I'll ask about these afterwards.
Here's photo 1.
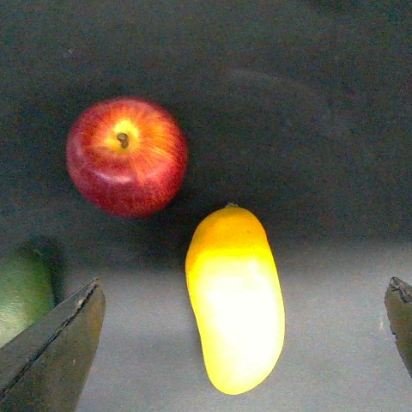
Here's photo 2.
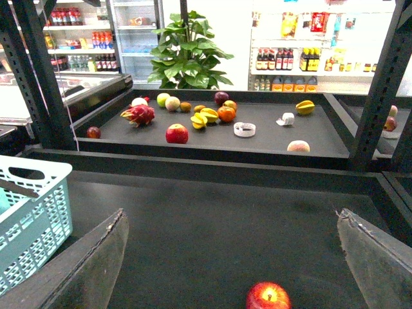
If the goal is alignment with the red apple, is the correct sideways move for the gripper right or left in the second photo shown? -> Right
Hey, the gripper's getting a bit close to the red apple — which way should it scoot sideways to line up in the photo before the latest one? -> Left
